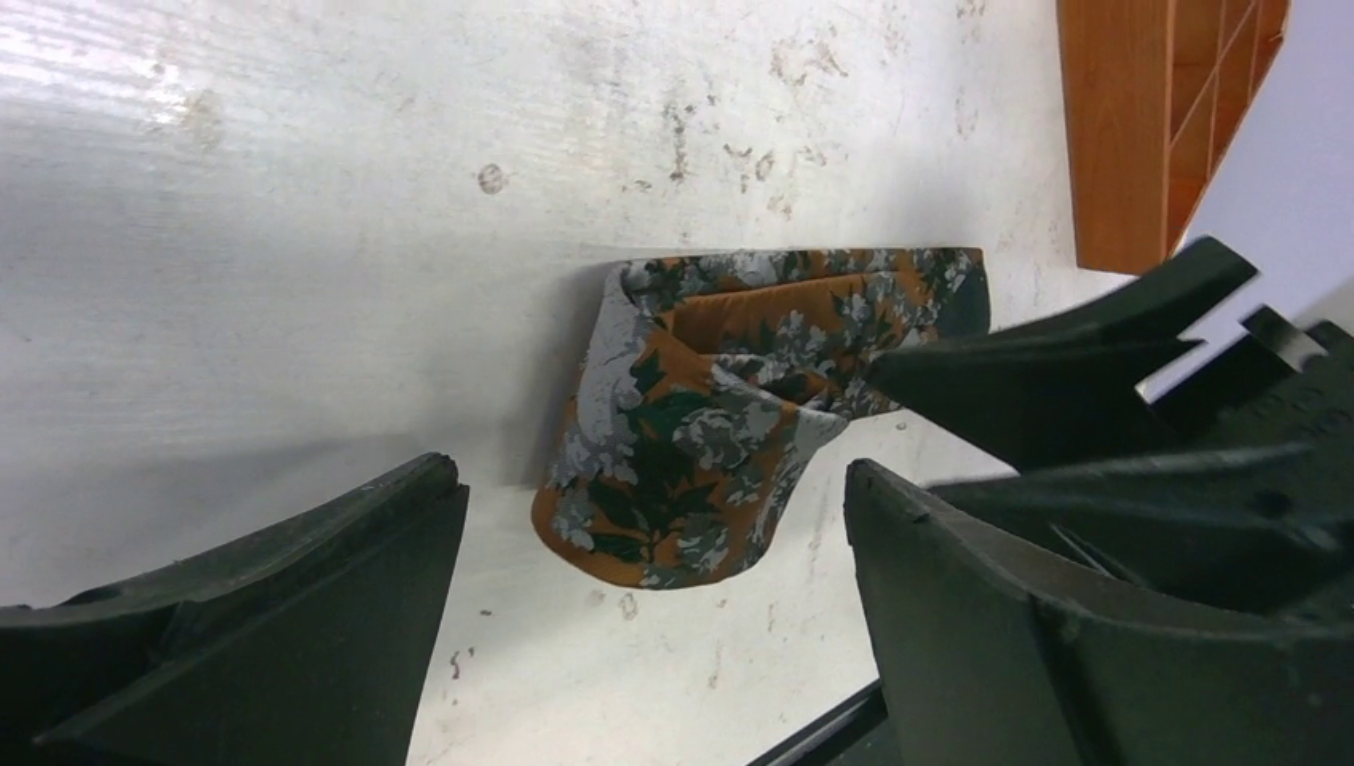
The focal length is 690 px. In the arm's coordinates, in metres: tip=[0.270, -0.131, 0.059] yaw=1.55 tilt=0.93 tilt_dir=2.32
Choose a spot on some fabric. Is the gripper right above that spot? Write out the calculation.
Fabric: at (740, 335)
Where the gripper would land: (519, 412)
Gap right in the picture ≈ 0.074 m
Gap up in the picture ≈ 0.013 m
Picture right, in the arm's axes = (cos(yaw), sin(yaw)) = (cos(1.55), sin(1.55)) = (0.021, 1.000)
Picture up, in the arm's axes = (-sin(yaw), cos(yaw)) = (-1.000, 0.021)
Move = gap right × picture right + gap up × picture up = 0.074 × (0.021, 1.000) + 0.013 × (-1.000, 0.021) = (-0.011, 0.074) m
Goal = tip + move = (0.270, -0.131) + (-0.011, 0.074) = (0.259, -0.057) m
Distance to move = √((-0.011)² + 0.074²) = 0.075 m
Lined up (within 0.02 m)? 0.075 ≥ 0.02, so no
